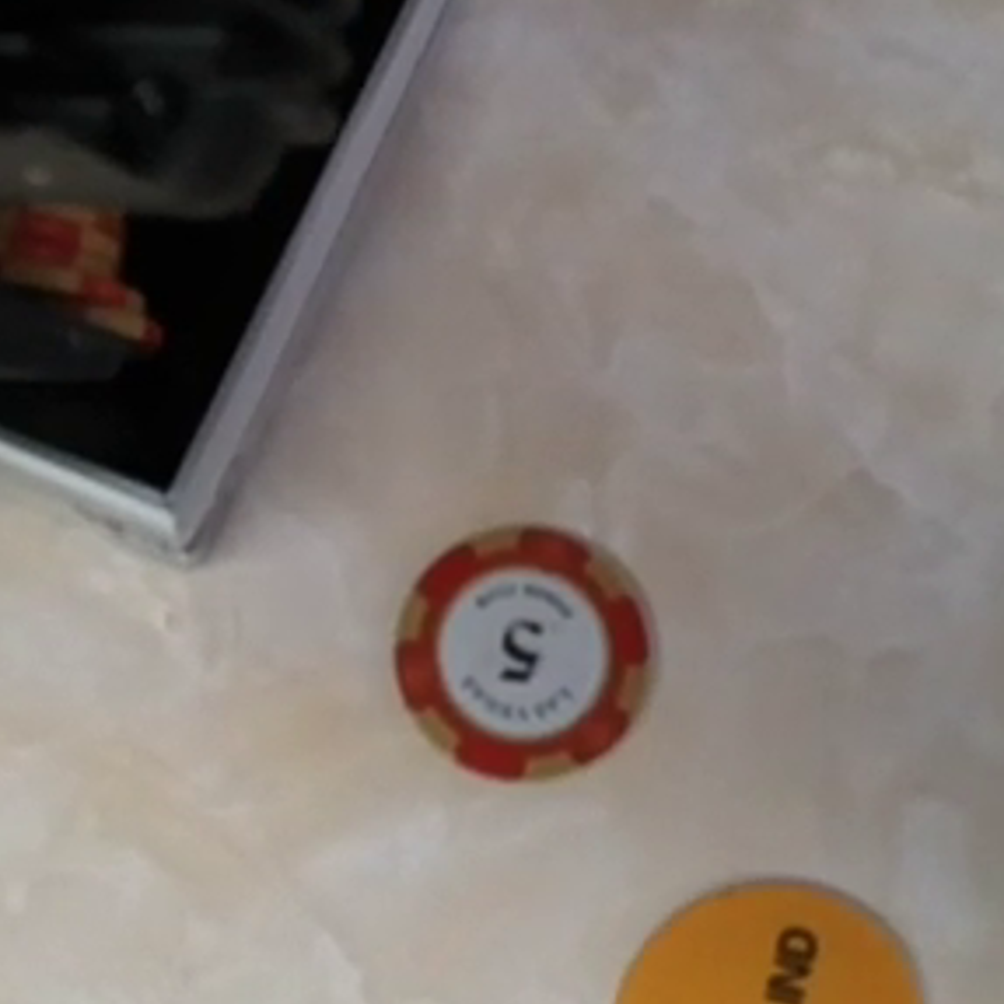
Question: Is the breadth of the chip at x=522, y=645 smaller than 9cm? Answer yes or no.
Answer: yes

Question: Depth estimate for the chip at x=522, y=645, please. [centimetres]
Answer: 27.5cm

